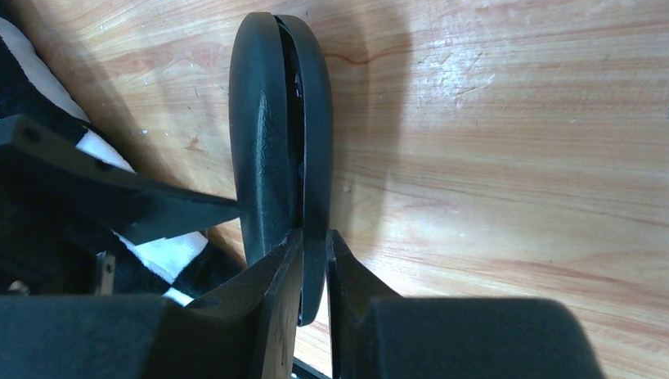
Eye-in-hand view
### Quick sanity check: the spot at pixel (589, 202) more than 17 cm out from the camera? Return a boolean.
false

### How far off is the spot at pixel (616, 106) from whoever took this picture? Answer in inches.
around 4.0 in

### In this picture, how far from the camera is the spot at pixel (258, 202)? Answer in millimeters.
around 129 mm

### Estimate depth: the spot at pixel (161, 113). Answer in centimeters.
around 26.4 cm

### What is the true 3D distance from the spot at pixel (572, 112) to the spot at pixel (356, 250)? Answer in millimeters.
around 124 mm

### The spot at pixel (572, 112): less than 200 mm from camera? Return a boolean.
true

